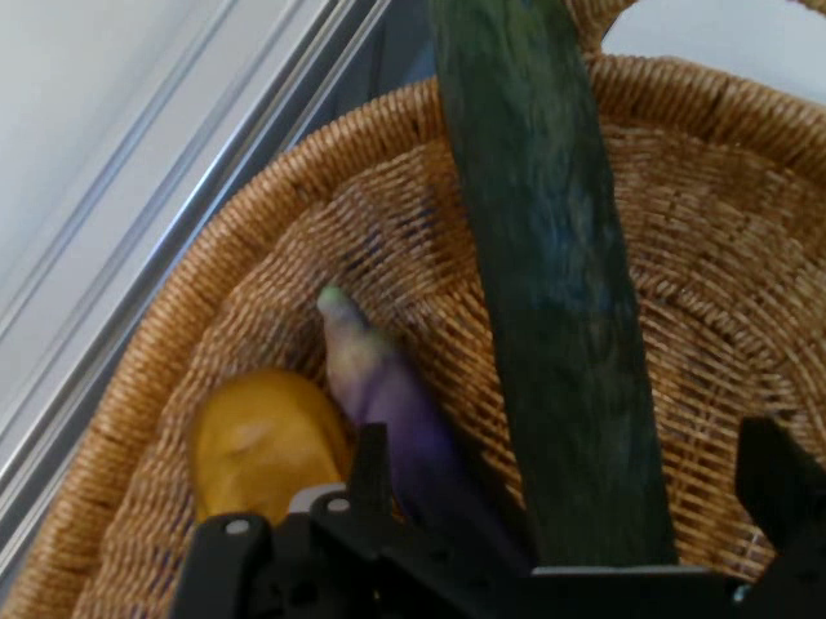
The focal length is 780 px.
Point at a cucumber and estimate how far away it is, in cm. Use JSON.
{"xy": [549, 285], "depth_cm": 18.7}
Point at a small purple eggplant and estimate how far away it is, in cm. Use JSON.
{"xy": [389, 401], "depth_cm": 25.8}
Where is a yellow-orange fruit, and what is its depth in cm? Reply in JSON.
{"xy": [265, 440], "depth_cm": 23.7}
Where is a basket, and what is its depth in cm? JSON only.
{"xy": [195, 285], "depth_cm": 24.7}
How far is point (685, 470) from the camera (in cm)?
26.9
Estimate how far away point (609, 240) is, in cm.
19.0
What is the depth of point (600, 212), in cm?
18.9
